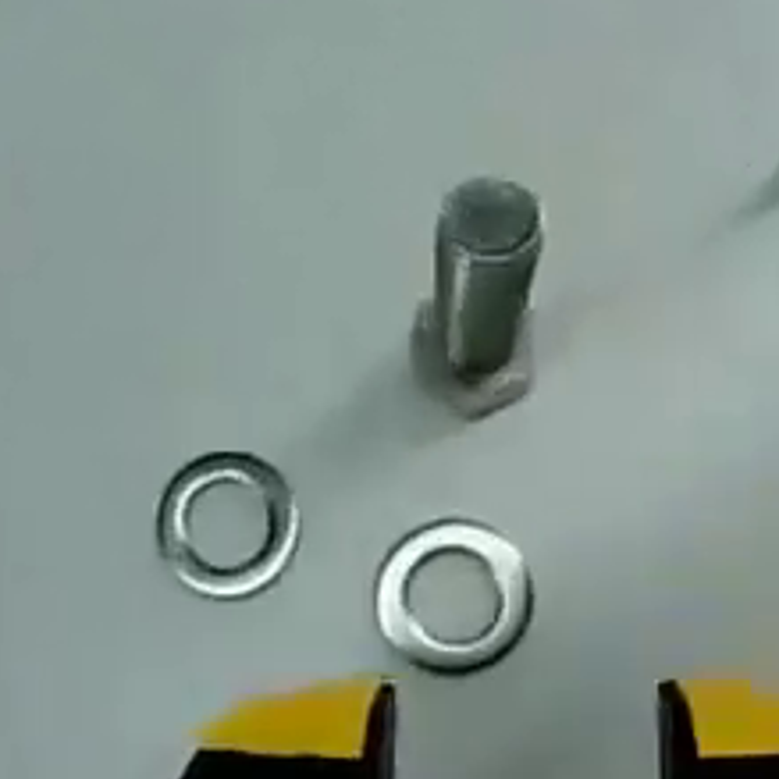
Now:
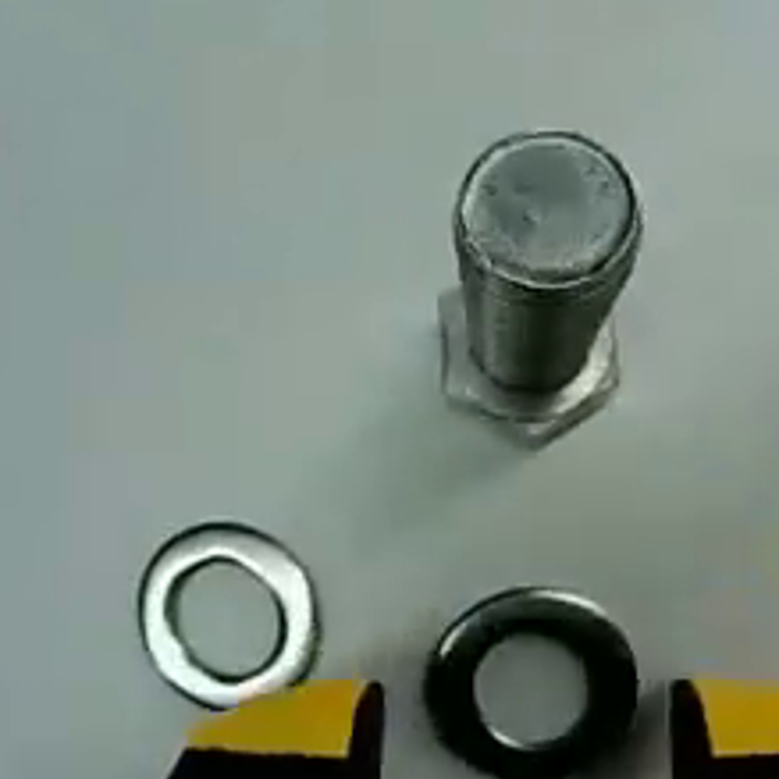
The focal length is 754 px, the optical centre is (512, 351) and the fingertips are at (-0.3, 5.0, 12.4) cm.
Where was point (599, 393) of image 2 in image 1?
[522, 380]
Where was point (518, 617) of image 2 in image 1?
[449, 544]
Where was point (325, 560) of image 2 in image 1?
[307, 488]
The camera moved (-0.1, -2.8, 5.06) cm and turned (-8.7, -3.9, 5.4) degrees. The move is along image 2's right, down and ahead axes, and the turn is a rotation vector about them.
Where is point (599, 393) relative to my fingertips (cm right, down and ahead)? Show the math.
In image 1: (522, 380)
Lens distortion: small
Without the rotation = (522, 380) rotated by (8.7, 3.9, -5.4) degrees = (571, 262)
Shift in y = 262 - 393 = -131 px
Pixels from centre = 262 - 351 = -89 px
Depth = (focal length × move down - pixels from centre × move ahead) / shift = (754 × (-2.8) - (-89) × 5.06) / (-131) = (-2111.2 - (-450.34)) / (-131) = -1660.86 / (-131) = 12.7 cm
Right of the camera = (x - centre x) × depth / focal length = (599 - 512) × 12.7 / 754 = 1.5 cm
Down from the camera = (y - centre y) × depth / focal length = (393 - 351) × 12.7 / 754 = 0.7 cm
Offset = (right, down, depth) - fingertips = (1.5, 0.7, 12.7) - (-0.3, 5.0, 12.4) = (1.8, -4.3, 0.3) cm
Between the fingers? no
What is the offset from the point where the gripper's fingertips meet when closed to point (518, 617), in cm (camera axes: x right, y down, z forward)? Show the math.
In image 1: (449, 544)
Lens distortion: small
Without the rotation = (449, 544) rotated by (8.7, 3.9, -5.4) degrees = (514, 428)
Shift in y = 428 - 617 = -189 px
Pixels from centre = 428 - 351 = 77 px
Depth = (focal length × move down - pixels from centre × move ahead) / shift = (754 × (-2.8) - 77 × 5.06) / (-189) = (-2111.2 - 389.62) / (-189) = -2500.82 / (-189) = 13.2 cm
Right of the camera ≈ 0.1 cm
Down from the camera ≈ 4.9 cm
Offset = (right, down, depth) - fingertips = (0.1, 4.9, 13.2) - (-0.3, 5.0, 12.4) = (0.4, -0.1, 0.8) cm
Between the fingers? maybe
